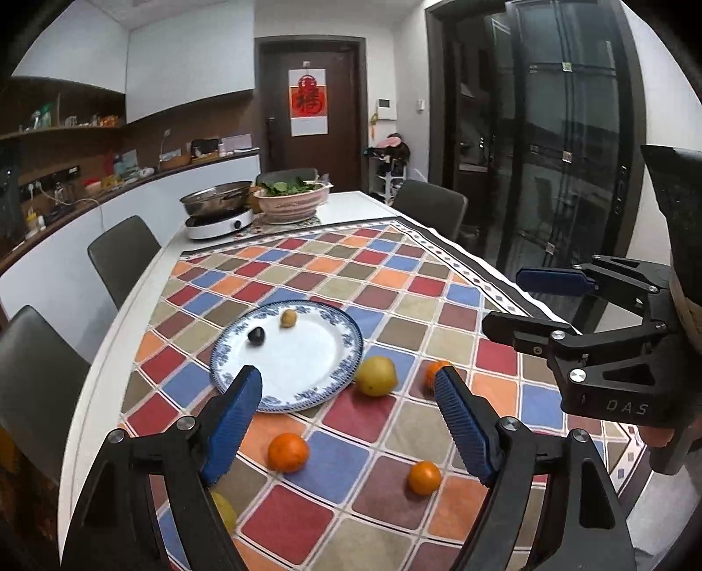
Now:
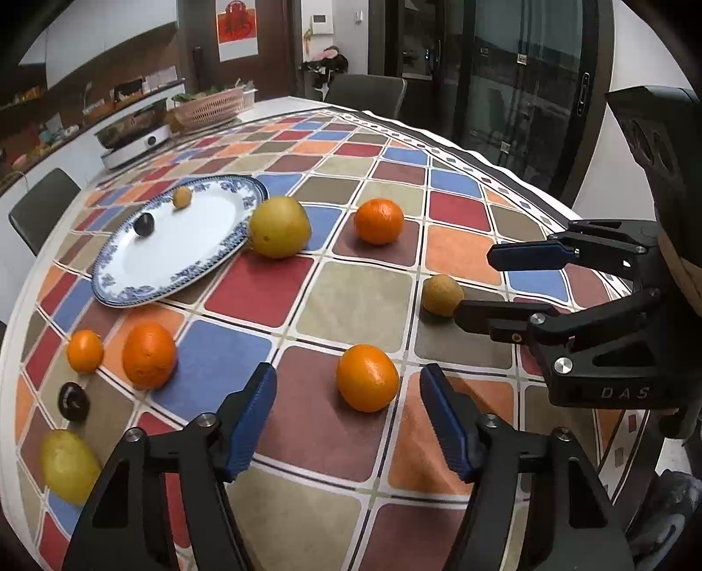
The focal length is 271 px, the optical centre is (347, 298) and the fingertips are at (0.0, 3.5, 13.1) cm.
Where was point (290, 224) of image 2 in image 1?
[387, 379]
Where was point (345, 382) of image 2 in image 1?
[414, 480]
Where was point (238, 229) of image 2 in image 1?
[343, 366]
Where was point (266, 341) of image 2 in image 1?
[365, 450]
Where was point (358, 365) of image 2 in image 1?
[420, 470]
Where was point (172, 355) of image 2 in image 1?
[307, 455]
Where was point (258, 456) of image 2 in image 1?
[356, 513]
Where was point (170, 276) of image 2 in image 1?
[293, 394]
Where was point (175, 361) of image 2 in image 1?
[306, 458]
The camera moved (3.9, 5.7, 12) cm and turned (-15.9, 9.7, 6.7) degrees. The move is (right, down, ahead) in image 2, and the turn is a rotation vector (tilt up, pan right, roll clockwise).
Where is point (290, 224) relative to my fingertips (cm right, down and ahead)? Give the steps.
In image 1: (387, 379)
Lens distortion: too large to triangulate
Depth ≈ 18.4 cm
Right of the camera ≈ -4.1 cm
Down from the camera ≈ -5.3 cm
Offset = (right, down, depth) - fingertips = (-4.1, -5.3, 18.4) - (0.0, 3.5, 13.1) = (-4.1, -8.8, 5.3) cm
Between the fingers? no
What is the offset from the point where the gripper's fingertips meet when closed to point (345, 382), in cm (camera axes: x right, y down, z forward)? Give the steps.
In image 1: (414, 480)
Lens distortion: too large to triangulate
Depth ≈ 12.3 cm
Right of the camera = (x - centre x) · depth / focal length = (345 - 347) · 12.3 / 271 = -0.1 cm
Down from the camera = (y - centre y) · depth / focal length = (382 - 298) · 12.3 / 271 = 3.8 cm
Offset = (right, down, depth) - fingertips = (-0.1, 3.8, 12.3) - (0.0, 3.5, 13.1) = (-0.1, 0.3, -0.8) cm
Between the fingers? yes
